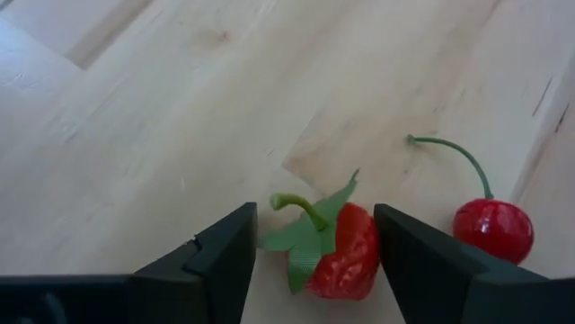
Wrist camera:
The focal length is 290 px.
In the gripper's own frame, the red cherry located at (506, 242)'s up/down displacement from the approach line is 0.4 cm down.
In the photo, the red cherry located at (506, 242) is found to the right of the gripper.
